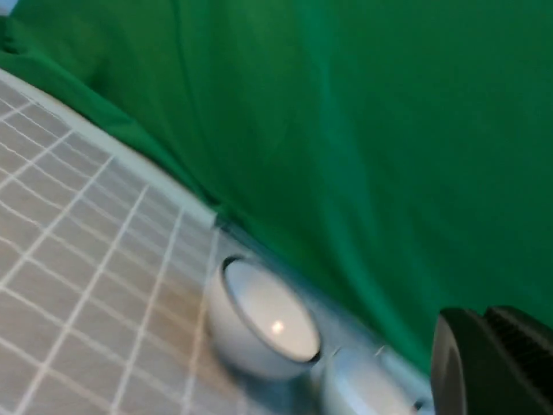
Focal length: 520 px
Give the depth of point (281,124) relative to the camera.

619 mm.

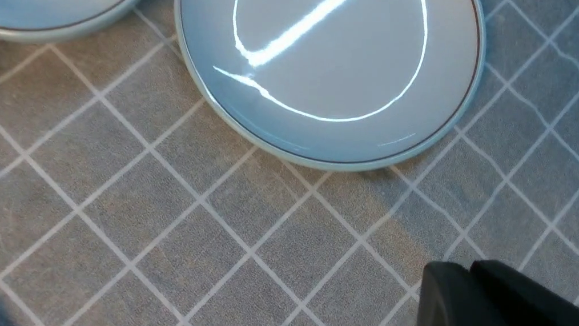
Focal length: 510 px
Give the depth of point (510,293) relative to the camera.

102 mm.

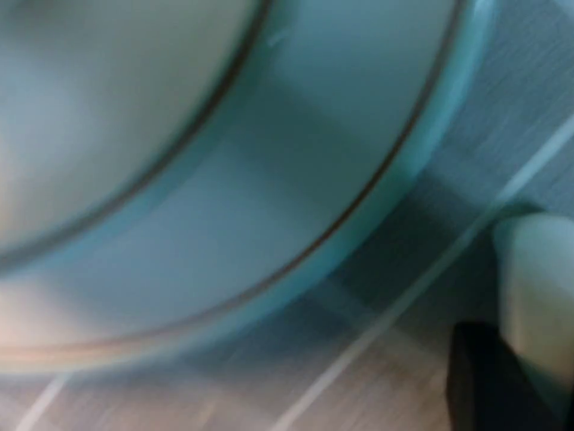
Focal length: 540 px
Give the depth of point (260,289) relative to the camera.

101 mm.

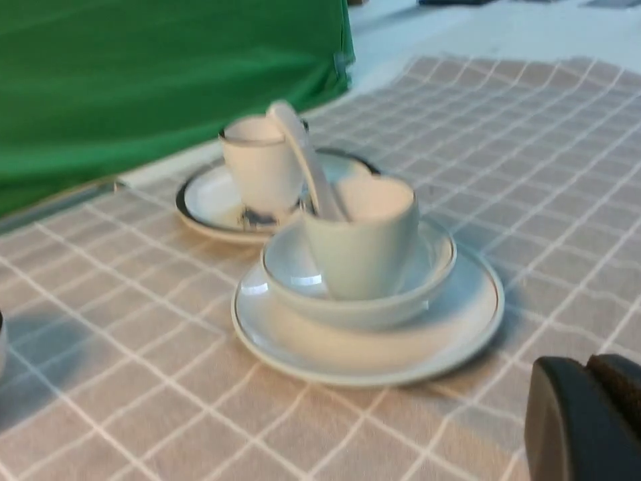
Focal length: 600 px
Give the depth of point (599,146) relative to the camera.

653 mm.

